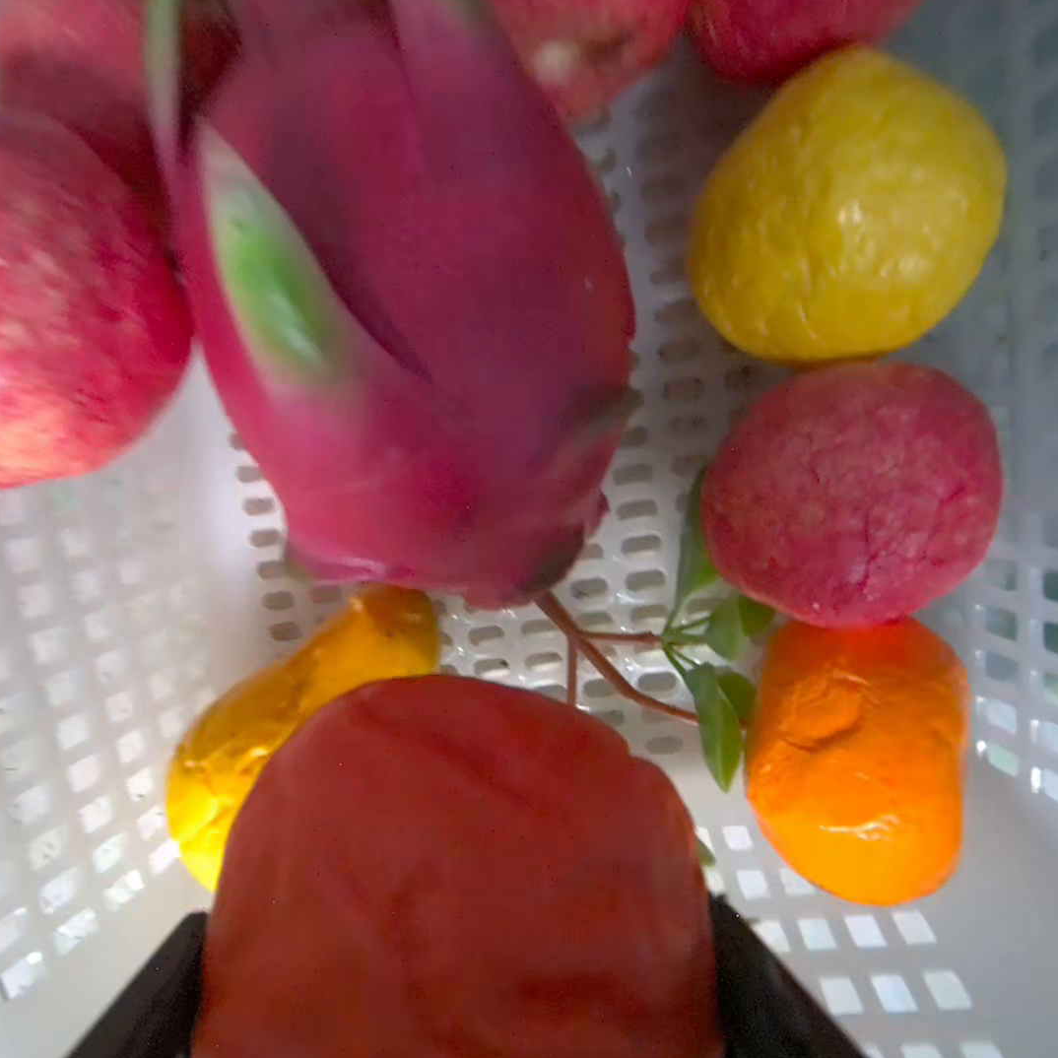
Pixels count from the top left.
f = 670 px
**Question:** depth from camera for the yellow fruit located at x=848, y=216
(Unit: cm) Format: JSON
**Answer:** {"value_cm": 11.7}

**Question:** Let me know whether the yellow fruit located at x=848, y=216 exceeds 2 cm in width. Format: JSON
**Answer:** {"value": true}

**Question:** quick check: the orange fruit located at x=855, y=753 or the dragon fruit located at x=402, y=248 closer to cam? Format: JSON
**Answer:** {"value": "dragon fruit"}

